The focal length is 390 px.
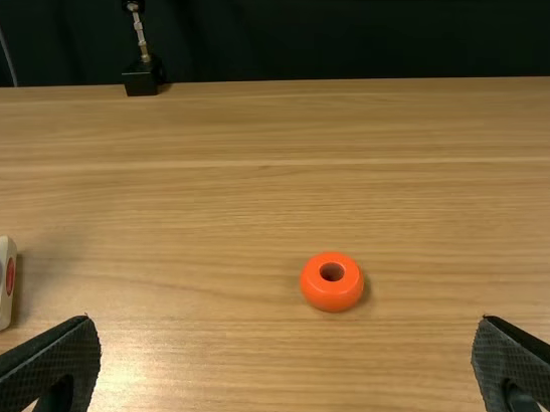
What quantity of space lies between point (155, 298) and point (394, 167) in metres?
0.263

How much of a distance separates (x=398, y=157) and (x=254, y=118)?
7.50 inches

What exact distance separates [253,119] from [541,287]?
356 millimetres

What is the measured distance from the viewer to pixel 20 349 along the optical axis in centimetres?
7.7

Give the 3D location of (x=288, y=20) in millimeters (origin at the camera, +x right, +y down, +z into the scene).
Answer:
(22, -314, 649)

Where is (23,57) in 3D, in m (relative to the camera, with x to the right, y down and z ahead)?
(-0.476, -0.281, 0.735)

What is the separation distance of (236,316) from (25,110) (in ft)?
1.594

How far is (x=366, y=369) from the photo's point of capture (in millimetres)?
235

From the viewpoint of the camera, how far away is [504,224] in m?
0.326

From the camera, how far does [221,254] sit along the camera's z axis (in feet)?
1.036

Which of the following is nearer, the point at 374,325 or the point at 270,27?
the point at 374,325

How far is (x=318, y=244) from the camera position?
31.9 centimetres

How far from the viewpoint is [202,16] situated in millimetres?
664

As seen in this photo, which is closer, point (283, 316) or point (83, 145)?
point (283, 316)

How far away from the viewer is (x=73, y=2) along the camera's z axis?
0.664m

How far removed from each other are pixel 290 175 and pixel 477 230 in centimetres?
17.9

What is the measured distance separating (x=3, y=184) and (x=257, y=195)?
0.270 m

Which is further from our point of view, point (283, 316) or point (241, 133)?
point (241, 133)

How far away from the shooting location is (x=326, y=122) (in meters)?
0.485

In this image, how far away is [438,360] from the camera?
23.6 centimetres

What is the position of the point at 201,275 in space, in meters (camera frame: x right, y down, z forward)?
(-0.056, 0.053, 0.300)

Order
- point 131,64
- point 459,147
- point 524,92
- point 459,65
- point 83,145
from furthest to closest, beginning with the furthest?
point 459,65, point 131,64, point 524,92, point 83,145, point 459,147

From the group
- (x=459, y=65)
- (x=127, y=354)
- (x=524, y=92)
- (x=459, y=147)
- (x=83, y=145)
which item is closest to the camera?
(x=127, y=354)
